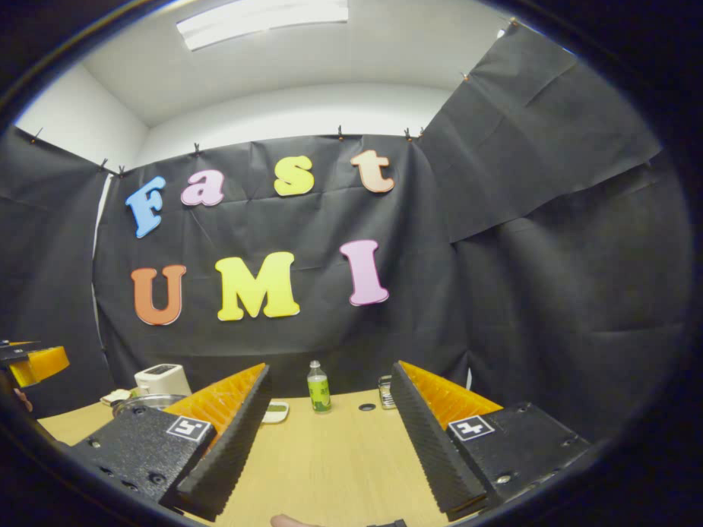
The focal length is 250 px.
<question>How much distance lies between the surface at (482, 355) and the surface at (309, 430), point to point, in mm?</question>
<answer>About 759 millimeters, straight-line.</answer>
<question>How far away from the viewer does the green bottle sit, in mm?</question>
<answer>Roughly 645 millimeters.</answer>
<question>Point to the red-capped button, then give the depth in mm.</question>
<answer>This image doesn't seem to have a red-capped button in it.</answer>
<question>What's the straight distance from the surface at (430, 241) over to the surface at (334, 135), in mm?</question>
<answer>Estimated: 848 millimeters.</answer>
